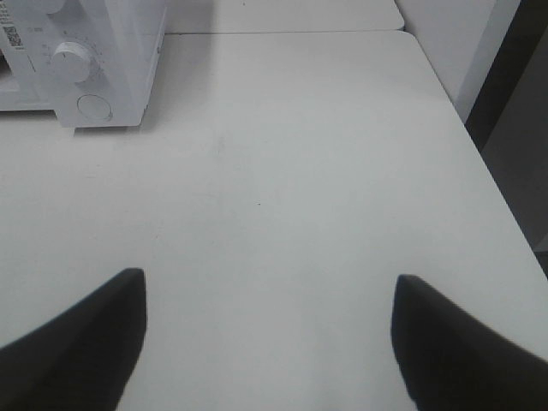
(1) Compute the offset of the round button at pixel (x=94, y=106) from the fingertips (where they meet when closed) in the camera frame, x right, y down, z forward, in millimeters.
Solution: (-198, -123, 354)
